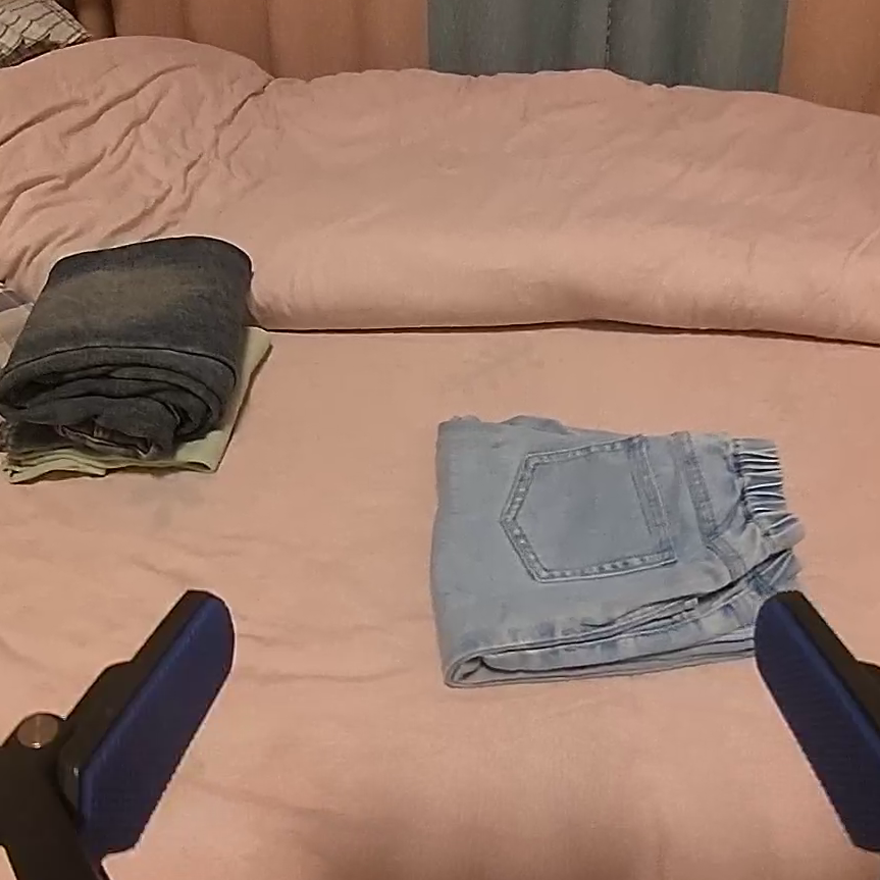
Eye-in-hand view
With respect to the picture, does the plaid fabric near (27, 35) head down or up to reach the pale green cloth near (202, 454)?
Down.
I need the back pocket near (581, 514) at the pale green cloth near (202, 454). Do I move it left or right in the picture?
Left.
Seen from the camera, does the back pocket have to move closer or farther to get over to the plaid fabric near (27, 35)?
Farther.
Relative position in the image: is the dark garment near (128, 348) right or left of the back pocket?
Left.
